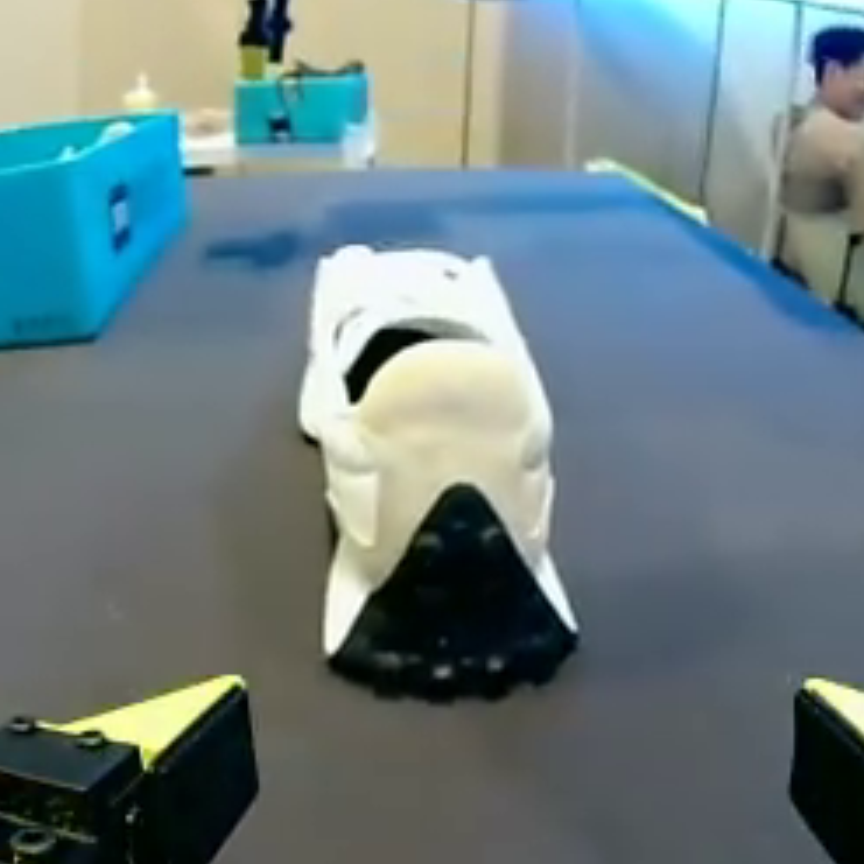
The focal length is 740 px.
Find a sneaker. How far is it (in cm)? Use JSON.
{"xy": [425, 435], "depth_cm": 21.9}
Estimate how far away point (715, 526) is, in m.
0.351
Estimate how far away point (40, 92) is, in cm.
212.5
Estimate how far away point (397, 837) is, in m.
0.197
